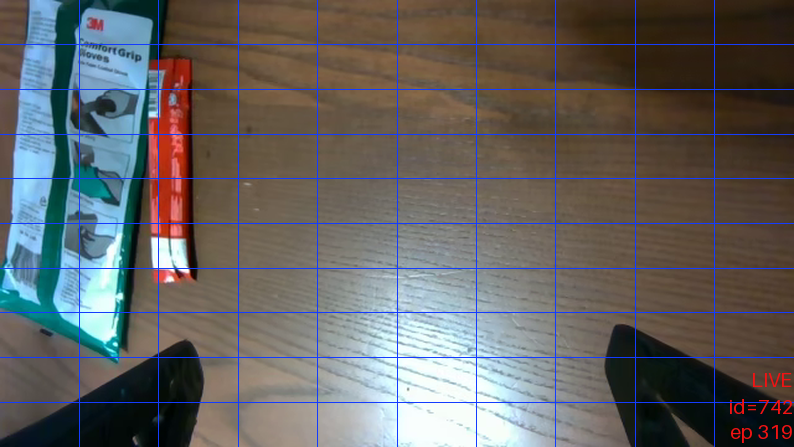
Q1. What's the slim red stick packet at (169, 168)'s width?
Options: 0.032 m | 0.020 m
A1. 0.032 m

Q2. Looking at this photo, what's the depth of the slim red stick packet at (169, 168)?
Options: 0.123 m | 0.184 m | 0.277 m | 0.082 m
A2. 0.277 m

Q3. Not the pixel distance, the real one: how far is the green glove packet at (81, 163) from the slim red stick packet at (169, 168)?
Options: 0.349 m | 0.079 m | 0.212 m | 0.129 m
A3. 0.079 m

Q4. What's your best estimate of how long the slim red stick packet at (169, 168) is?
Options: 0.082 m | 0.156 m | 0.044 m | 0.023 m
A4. 0.156 m

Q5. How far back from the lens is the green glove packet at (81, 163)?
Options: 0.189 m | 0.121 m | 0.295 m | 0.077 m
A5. 0.295 m

